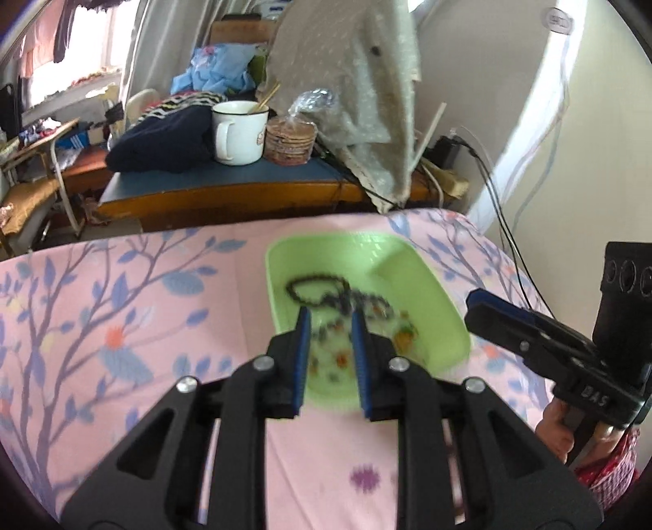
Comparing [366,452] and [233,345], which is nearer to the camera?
[366,452]

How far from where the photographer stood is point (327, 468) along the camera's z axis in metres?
0.15

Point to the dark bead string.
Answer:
(318, 289)

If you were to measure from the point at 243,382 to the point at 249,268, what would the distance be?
220 millimetres

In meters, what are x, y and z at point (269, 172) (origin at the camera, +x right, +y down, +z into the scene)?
(-0.091, -0.128, 0.355)

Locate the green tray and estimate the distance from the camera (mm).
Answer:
(444, 310), 238 mm

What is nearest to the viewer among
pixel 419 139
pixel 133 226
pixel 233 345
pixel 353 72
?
pixel 233 345

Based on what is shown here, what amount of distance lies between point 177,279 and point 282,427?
185 mm

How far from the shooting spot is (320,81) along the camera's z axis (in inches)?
13.99

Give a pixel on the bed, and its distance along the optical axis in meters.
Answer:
(122,293), 0.202 meters

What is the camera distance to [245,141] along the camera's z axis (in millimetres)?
320

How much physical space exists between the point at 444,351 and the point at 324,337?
121mm

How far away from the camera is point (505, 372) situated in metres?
0.24

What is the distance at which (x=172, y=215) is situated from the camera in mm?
298

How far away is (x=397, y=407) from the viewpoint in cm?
6.1

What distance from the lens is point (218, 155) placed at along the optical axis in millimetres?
304

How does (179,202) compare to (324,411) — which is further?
(179,202)

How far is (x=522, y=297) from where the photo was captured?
35.2cm

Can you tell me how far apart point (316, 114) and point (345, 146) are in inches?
2.82

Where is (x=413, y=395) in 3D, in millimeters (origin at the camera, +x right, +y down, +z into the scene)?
(23, 38, 60)
